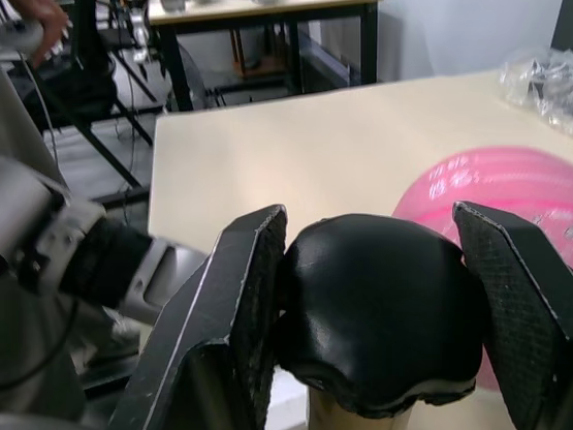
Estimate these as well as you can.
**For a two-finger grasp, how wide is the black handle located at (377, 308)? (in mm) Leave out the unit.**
39

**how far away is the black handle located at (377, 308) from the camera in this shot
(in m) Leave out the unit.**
0.072

